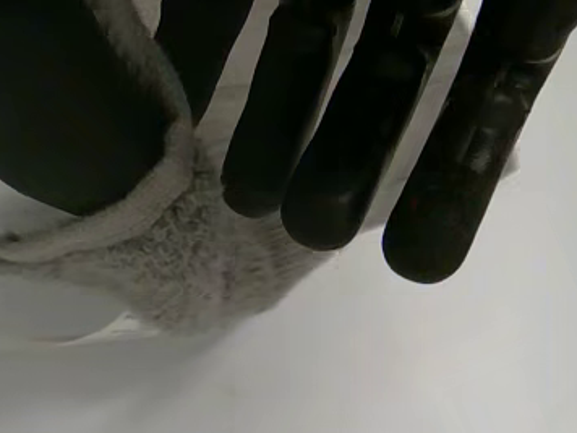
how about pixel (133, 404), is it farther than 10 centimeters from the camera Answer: yep
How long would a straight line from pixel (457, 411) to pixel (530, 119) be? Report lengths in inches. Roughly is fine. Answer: Around 9 inches.
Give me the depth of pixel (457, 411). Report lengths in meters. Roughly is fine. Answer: About 0.35 meters from the camera.
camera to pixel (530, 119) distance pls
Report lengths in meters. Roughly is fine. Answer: Depth: 0.48 meters.
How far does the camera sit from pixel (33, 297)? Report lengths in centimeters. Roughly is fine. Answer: I'd estimate 23 centimeters.
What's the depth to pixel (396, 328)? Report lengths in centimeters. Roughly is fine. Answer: About 34 centimeters from the camera.
